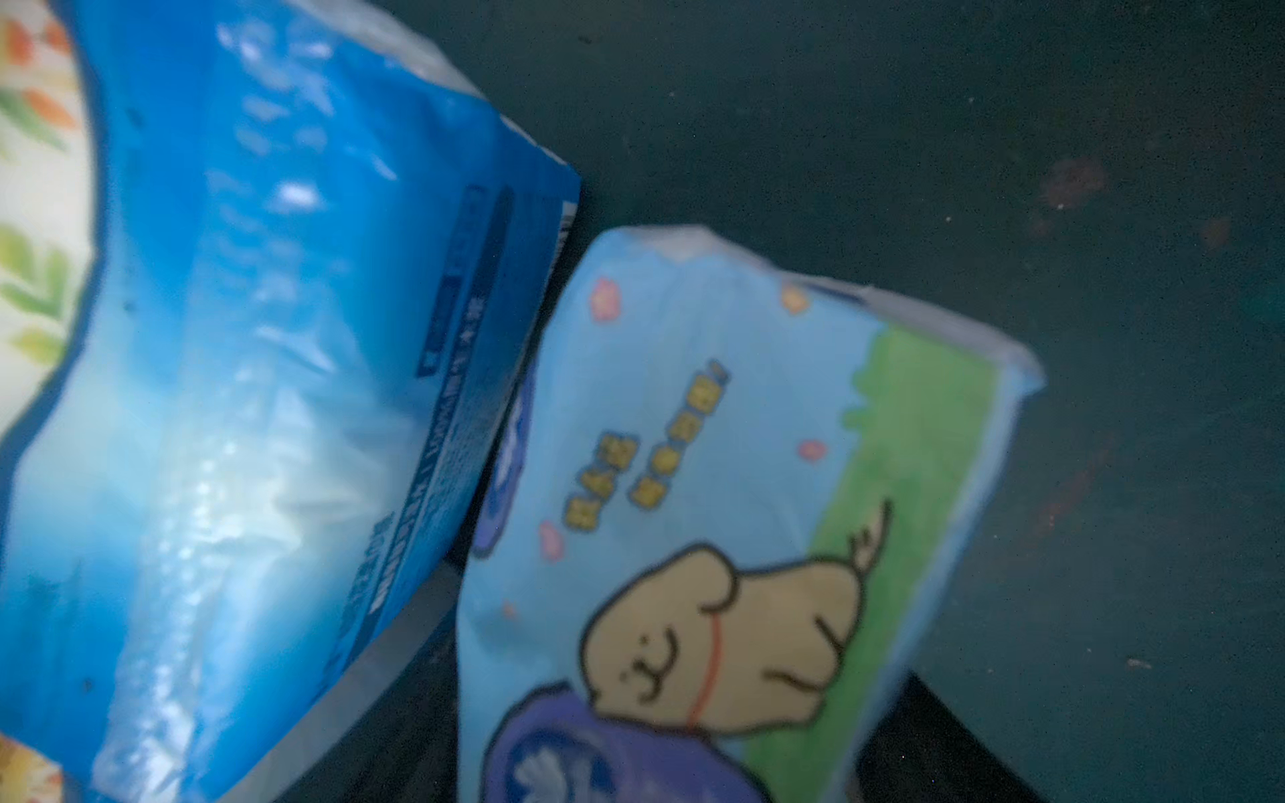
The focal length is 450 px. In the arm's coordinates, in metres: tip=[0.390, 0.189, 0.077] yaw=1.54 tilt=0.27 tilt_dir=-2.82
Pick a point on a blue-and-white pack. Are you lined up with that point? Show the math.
Blue-and-white pack: pixel (283, 221)
Where the gripper would land: (661, 502)
Gap right in the picture ≈ -0.045 m
Gap up in the picture ≈ 0.077 m
Picture right, in the arm's axes = (cos(yaw), sin(yaw)) = (cos(1.54), sin(1.54)) = (0.031, 1.000)
Picture up, in the arm's axes = (-sin(yaw), cos(yaw)) = (-1.000, 0.031)
Move = gap right · picture right + gap up · picture up = -0.045 · (0.031, 1.000) + 0.077 · (-1.000, 0.031) = (-0.078, -0.043) m
Goal = tip + move = (0.390, 0.189) + (-0.078, -0.043) = (0.312, 0.146) m
Distance to move = √((-0.078)² + (-0.043)²) = 0.089 m
Lined up (within 0.02 m)? 0.089 ≥ 0.02, so no
